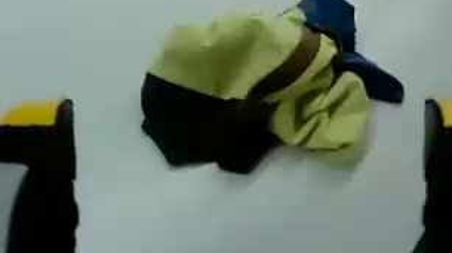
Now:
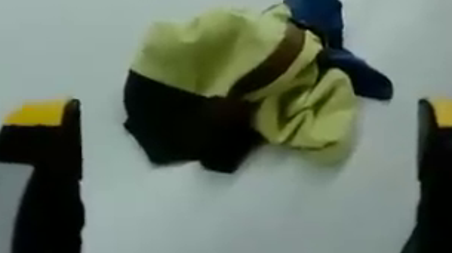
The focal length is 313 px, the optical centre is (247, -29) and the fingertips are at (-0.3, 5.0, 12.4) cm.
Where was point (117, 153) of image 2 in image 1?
[133, 154]
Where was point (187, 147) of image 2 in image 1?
[204, 149]
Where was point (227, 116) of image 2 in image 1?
[245, 118]
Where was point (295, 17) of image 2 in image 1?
[310, 20]
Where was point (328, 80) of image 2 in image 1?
[342, 83]
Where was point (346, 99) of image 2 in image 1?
[359, 102]
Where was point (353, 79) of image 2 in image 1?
[366, 82]
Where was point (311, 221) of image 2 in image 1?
[325, 221]
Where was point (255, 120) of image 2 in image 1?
[272, 122]
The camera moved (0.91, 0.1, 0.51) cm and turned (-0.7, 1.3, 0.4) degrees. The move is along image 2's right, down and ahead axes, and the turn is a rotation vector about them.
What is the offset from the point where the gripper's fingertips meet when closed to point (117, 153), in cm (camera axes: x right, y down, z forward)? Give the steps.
Same point in image 1: (133, 154)
Lens distortion: too large to triangulate
Estimated depth ≈ 20.9 cm
Right of the camera ≈ -10.6 cm
Down from the camera ≈ 14.9 cm
From the fingertips = (right, down, depth) - fingertips = (-10.6, 14.9, 20.9) - (-0.3, 5.0, 12.4) = (-10.3, 9.9, 8.5) cm
Between the fingers? no
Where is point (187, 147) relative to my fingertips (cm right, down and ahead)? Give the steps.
Same point in image 1: (204, 149)
Lens distortion: too large to triangulate
Estimated depth ≈ 22.4 cm
Right of the camera ≈ -4.9 cm
Down from the camera ≈ 14.5 cm
From the fingertips = (right, down, depth) - fingertips = (-4.9, 14.5, 22.4) - (-0.3, 5.0, 12.4) = (-4.6, 9.5, 10.0) cm
Between the fingers? no
